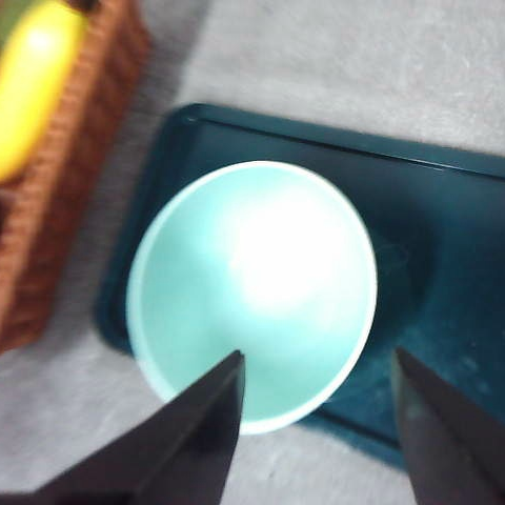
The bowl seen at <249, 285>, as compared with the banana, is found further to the right in the image.
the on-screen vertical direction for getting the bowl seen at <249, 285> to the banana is up
